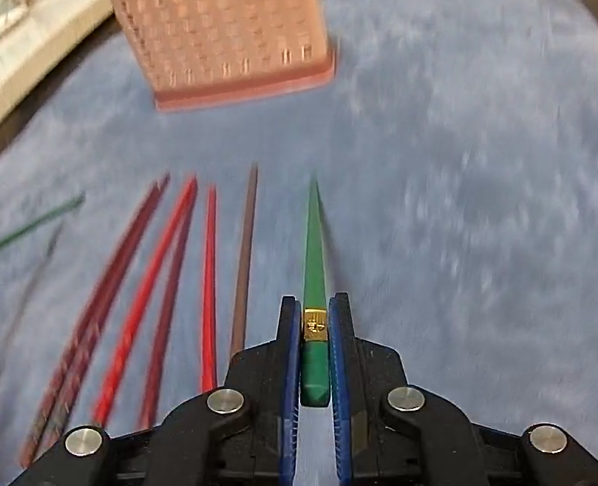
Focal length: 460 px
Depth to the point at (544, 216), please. 25.9 cm
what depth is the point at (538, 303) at 22.6 cm
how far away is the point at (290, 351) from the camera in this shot 9.3 cm
